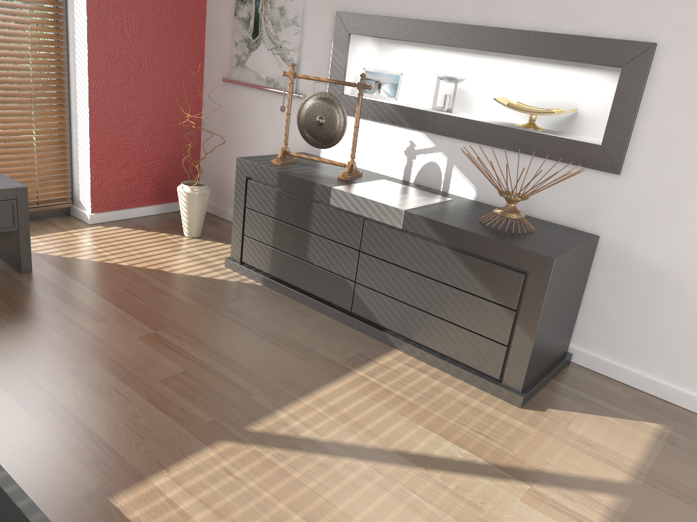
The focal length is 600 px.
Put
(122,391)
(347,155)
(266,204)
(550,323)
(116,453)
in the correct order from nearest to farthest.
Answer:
(116,453)
(122,391)
(550,323)
(266,204)
(347,155)

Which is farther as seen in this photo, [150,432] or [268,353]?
[268,353]

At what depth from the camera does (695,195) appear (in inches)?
91.1

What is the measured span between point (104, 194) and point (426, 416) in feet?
8.28

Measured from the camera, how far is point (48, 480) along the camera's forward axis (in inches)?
65.4

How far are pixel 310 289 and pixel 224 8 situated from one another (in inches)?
77.6

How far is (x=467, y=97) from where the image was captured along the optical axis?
310cm

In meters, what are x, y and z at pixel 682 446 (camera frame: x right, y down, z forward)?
(1.22, 0.68, 2.20)

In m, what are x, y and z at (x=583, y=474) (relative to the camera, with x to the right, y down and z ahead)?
(0.77, 0.70, 1.98)

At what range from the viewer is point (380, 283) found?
265 centimetres

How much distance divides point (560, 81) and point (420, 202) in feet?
2.92

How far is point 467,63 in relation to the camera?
3063 mm

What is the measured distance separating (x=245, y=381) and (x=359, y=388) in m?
0.43

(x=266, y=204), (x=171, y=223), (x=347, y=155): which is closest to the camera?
(x=266, y=204)

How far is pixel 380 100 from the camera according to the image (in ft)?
10.4

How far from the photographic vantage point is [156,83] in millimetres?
3731

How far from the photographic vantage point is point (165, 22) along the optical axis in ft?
12.0

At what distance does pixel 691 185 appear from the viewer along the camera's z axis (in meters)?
2.32

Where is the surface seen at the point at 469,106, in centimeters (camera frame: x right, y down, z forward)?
(62, -80, 310)

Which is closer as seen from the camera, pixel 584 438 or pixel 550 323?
pixel 584 438

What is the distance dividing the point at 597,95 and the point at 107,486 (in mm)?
2471

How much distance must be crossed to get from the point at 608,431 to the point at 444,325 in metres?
0.72

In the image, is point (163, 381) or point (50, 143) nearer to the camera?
point (163, 381)
